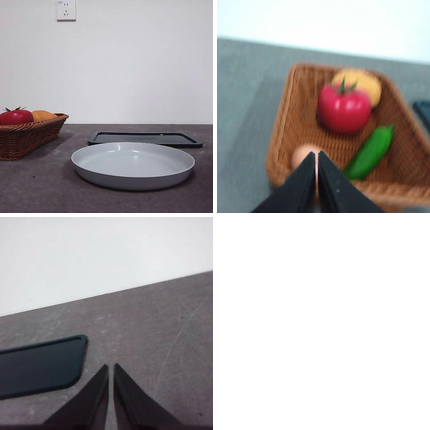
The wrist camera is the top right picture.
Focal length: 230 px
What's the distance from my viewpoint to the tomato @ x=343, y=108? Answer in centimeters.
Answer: 32.9 cm.
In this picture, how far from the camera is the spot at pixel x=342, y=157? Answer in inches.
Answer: 13.0 in.
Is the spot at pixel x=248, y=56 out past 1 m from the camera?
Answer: No.
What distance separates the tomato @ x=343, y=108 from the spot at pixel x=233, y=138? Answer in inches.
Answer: 6.6 in.
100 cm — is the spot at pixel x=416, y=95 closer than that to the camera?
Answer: Yes.
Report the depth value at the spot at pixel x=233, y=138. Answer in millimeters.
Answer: 341 mm.
